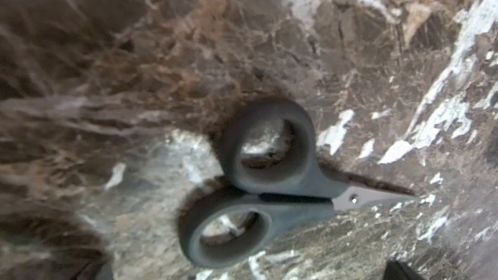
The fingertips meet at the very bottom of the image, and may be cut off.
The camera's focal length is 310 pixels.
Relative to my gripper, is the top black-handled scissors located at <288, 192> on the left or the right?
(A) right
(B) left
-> A
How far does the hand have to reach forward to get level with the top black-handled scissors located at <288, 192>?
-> 0.023 meters
